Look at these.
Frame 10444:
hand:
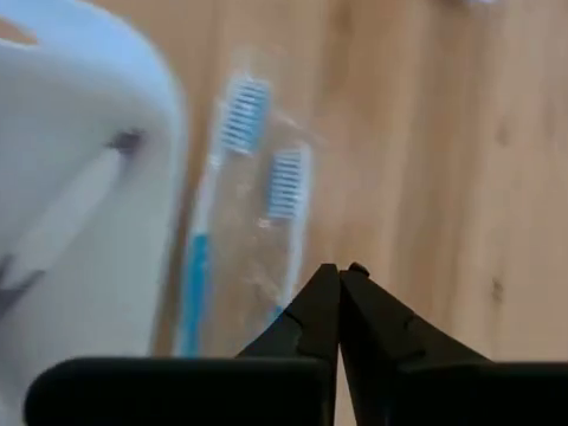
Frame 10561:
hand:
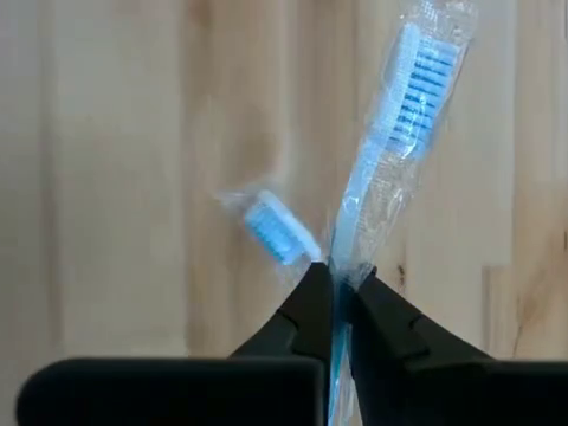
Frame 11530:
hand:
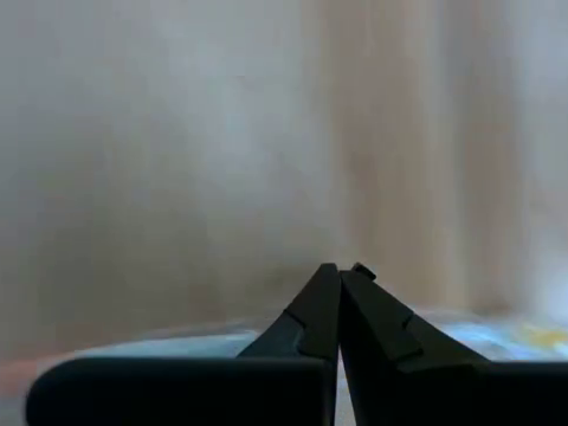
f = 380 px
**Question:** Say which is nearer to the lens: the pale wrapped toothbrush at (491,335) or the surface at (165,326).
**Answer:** The surface at (165,326).

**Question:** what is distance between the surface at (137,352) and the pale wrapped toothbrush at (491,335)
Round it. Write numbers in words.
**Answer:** Thirteen centimetres.

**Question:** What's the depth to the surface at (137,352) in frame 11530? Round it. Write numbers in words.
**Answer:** Ten centimetres.

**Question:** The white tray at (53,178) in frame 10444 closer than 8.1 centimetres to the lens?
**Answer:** No.

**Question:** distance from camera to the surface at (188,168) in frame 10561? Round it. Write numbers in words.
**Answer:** Fifteen centimetres.

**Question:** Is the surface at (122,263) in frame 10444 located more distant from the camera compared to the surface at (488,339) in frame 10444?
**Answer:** No.

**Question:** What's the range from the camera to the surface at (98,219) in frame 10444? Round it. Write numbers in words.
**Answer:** Fifteen centimetres.

